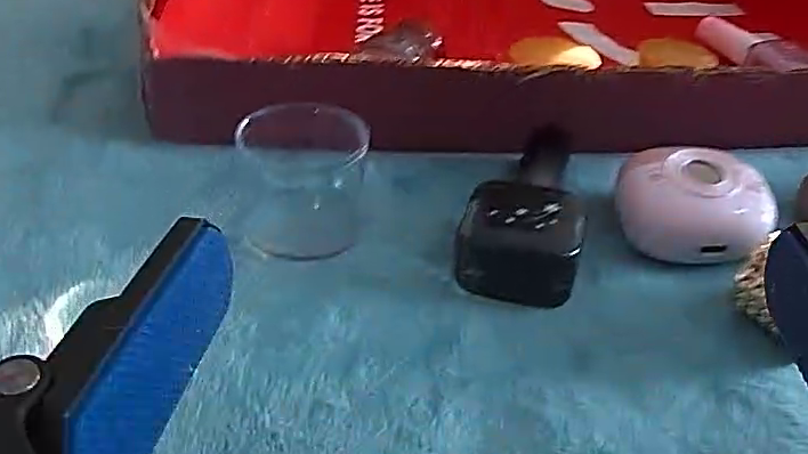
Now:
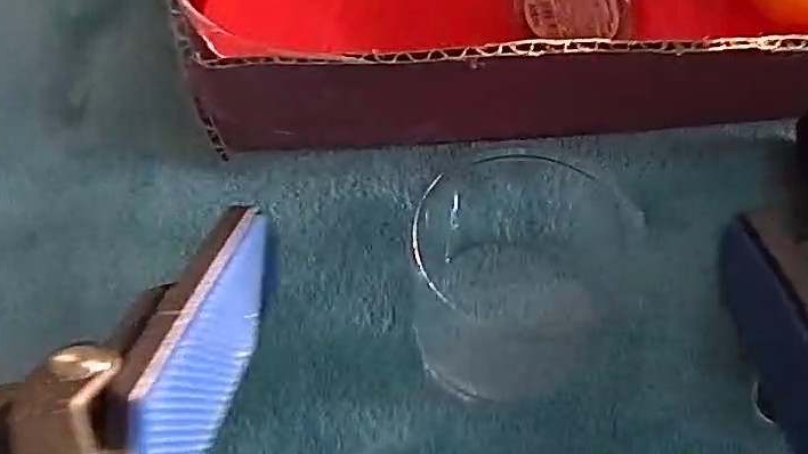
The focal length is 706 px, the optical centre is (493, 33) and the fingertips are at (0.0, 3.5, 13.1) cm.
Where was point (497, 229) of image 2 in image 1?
[314, 183]
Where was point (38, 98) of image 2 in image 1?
[36, 111]
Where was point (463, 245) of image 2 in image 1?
[290, 189]
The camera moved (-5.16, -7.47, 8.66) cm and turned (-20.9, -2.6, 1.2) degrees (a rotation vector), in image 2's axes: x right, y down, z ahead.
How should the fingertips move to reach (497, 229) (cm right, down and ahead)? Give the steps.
Same point in image 1: (314, 183)
Lens distortion: small
With the camera's turn undone = (314, 183) rotated by (20.9, 2.6, -1.2) degrees = (350, -75)
Shift in y = -75 - 229 = -304 px
Pixels from centre = -75 - 33 = -108 px
Depth = (focal length × move down - pixels from centre × move ahead) / shift = (706 × (-7.47) - (-108) × 8.66) / (-304) = (-5273.82 - (-935.28)) / (-304) = -4338.54 / (-304) = 14.3 cm
Right of the camera = (x - centre x) × depth / focal length = (497 - 493) × 14.3 / 706 = 0.1 cm
Down from the camera = (y - centre y) × depth / focal length = (229 - 33) × 14.3 / 706 = 4.0 cm
Offset = (right, down, depth) - fingertips = (0.1, 4.0, 14.3) - (0.0, 3.5, 13.1) = (0.1, 0.5, 1.2) cm
If I closed now, would that point be between the fingertips? maybe
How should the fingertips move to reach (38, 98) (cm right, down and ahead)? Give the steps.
Same point in image 1: (36, 111)
Lens distortion: significant, but it mostly cancels in the depth
With the camera's turn undone = (36, 111) rotated by (20.9, 2.6, -1.2) degrees = (69, -140)
Shift in y = -140 - 98 = -238 px
Pixels from centre = -140 - 33 = -173 px
Depth = (focal length × move down - pixels from centre × move ahead) / shift = (706 × (-7.47) - (-173) × 8.66) / (-238) = (-5273.82 - (-1498.18)) / (-238) = -3775.64 / (-238) = 15.9 cm
Right of the camera ≈ -12.1 cm
Down from the camera ≈ 1.7 cm
Offset = (right, down, depth) - fingertips = (-12.1, 1.7, 15.9) - (0.0, 3.5, 13.1) = (-12.1, -1.8, 2.8) cm
If I closed now, would that point be between the fingertips? no
